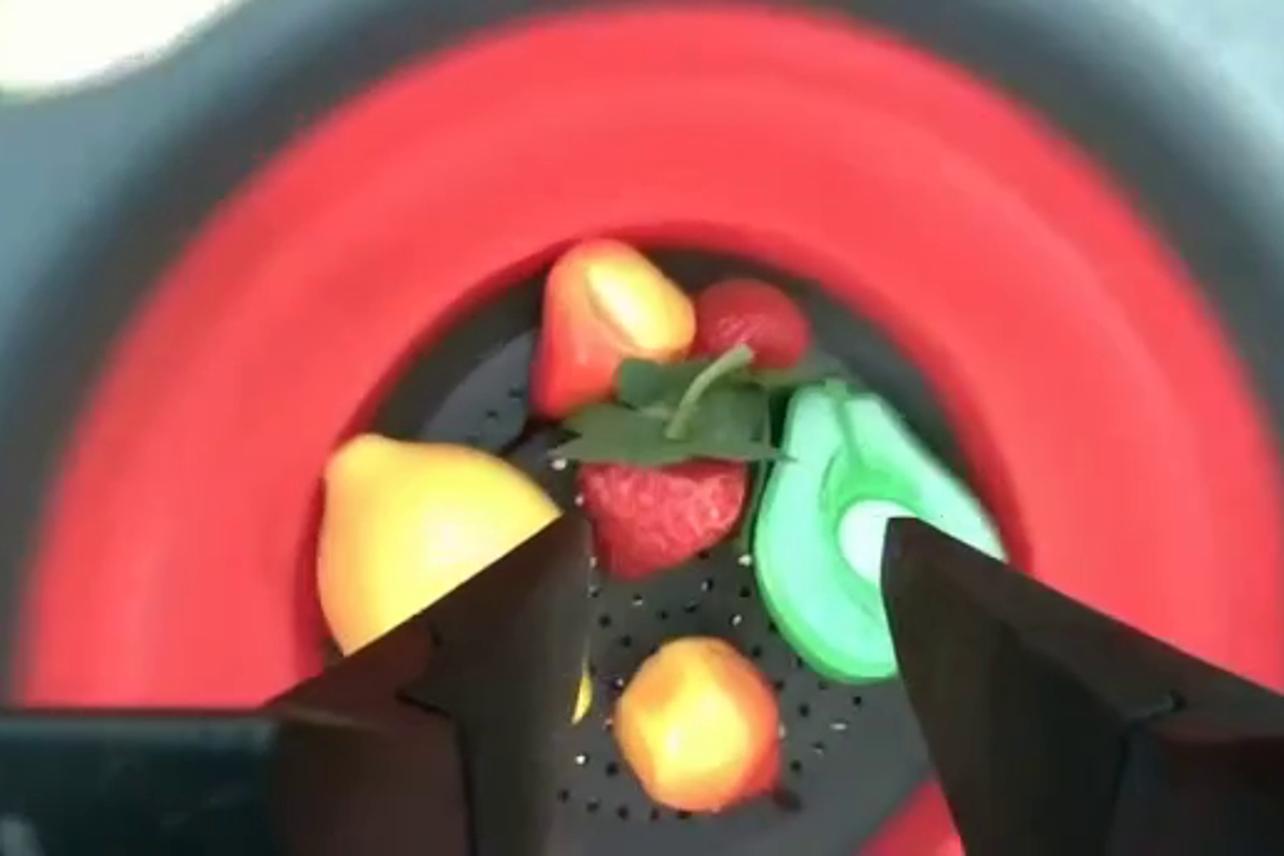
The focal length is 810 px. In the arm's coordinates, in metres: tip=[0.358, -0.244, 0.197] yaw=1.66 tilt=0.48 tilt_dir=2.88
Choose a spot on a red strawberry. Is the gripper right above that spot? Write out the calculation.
Red strawberry: pixel (658, 508)
Spot straight below the gripper: (679, 529)
Error right in the picture ≈ -0.005 m
Error up in the picture ≈ 0.004 m
Picture right, in the arm's axes = (cos(yaw), sin(yaw)) = (cos(1.66), sin(1.66)) = (-0.089, 0.996)
Picture up, in the arm's axes = (-sin(yaw), cos(yaw)) = (-0.996, -0.089)
Move = error right * picture right + error up * picture up = -0.005 * (-0.089, 0.996) + 0.004 * (-0.996, -0.089) = (-0.004, -0.005) m
New position = tip + move = (0.358, -0.244) + (-0.004, -0.005) = (0.354, -0.249) m
Length of the move = sqrt((-0.004)^2 + (-0.005)^2) = 0.006 m
Lined up (within 0.02 m)? 0.006 < 0.02, so yes
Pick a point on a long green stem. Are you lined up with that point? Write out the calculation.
Long green stem: pixel (737, 359)
Spot straight below the gripper: (679, 529)
Error right in the picture ≈ 0.009 m
Error up in the picture ≈ 0.031 m
Picture right, in the arm's axes = (cos(yaw), sin(yaw)) = (cos(1.66), sin(1.66)) = (-0.089, 0.996)
Picture up, in the arm's axes = (-sin(yaw), cos(yaw)) = (-0.996, -0.089)
Move = error right * picture right + error up * picture up = 0.009 * (-0.089, 0.996) + 0.031 * (-0.996, -0.089) = (-0.032, 0.006) m
New position = tip + move = (0.358, -0.244) + (-0.032, 0.006) = (0.326, -0.238) m
Length of the move = sqrt((-0.032)^2 + 0.006^2) = 0.033 m
Lined up (within 0.02 m)? 0.033 >= 0.02, so no
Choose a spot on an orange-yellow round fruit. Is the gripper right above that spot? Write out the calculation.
Orange-yellow round fruit: pixel (431, 506)
Spot straight below the gripper: (679, 529)
Error right in the picture ≈ -0.045 m
Error up in the picture ≈ 0.005 m
Picture right, in the arm's axes = (cos(yaw), sin(yaw)) = (cos(1.66), sin(1.66)) = (-0.089, 0.996)
Picture up, in the arm's axes = (-sin(yaw), cos(yaw)) = (-0.996, -0.089)
Move = error right * picture right + error up * picture up = -0.045 * (-0.089, 0.996) + 0.005 * (-0.996, -0.089) = (-0.001, -0.045) m
New position = tip + move = (0.358, -0.244) + (-0.001, -0.045) = (0.357, -0.289) m
Length of the move = sqrt((-0.001)^2 + (-0.045)^2) = 0.045 m
Lined up (within 0.02 m)? 0.045 >= 0.02, so no
